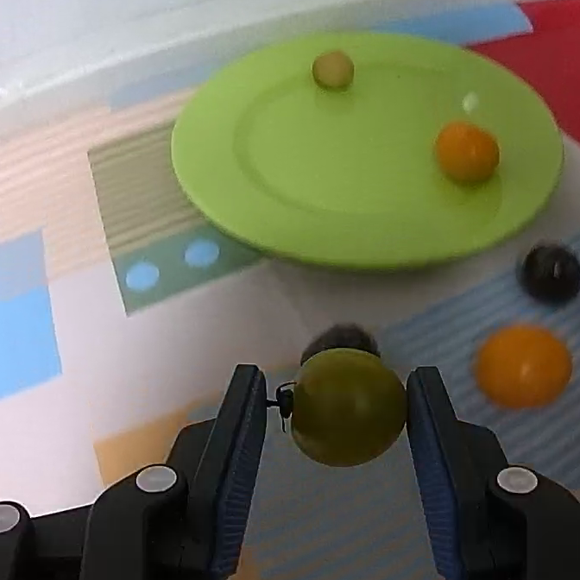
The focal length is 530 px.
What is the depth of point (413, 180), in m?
0.273
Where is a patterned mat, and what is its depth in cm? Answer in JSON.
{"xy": [13, 300], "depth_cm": 22.8}
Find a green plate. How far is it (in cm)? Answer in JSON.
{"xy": [255, 188], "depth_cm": 26.1}
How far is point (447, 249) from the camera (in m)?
0.222
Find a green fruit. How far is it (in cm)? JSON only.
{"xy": [349, 412], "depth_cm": 10.8}
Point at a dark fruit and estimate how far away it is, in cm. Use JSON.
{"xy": [550, 272], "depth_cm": 21.0}
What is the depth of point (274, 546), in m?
0.157
